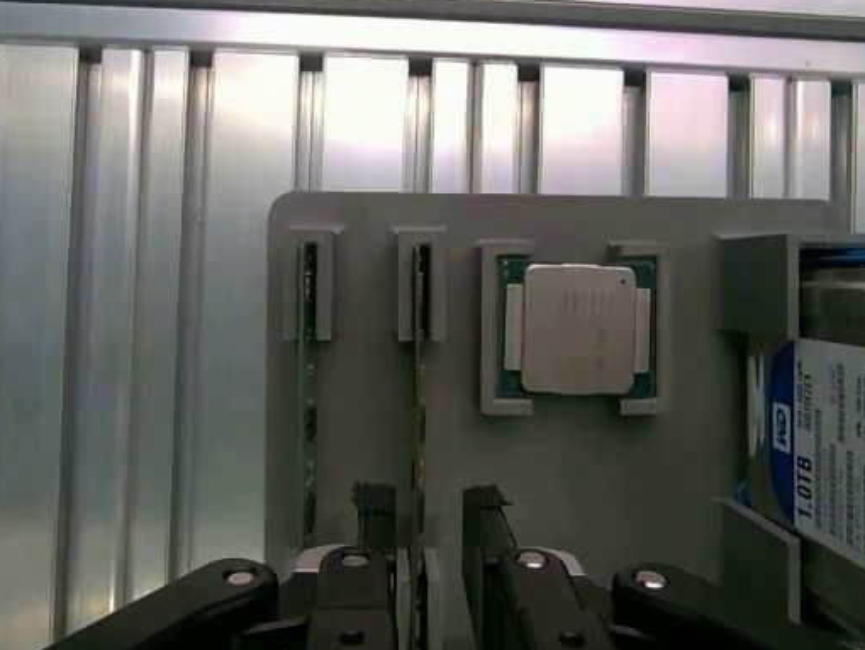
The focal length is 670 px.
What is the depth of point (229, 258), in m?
0.237
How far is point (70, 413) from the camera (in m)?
0.237
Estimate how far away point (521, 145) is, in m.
0.247
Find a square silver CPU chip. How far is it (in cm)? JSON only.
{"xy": [577, 306], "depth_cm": 22.2}
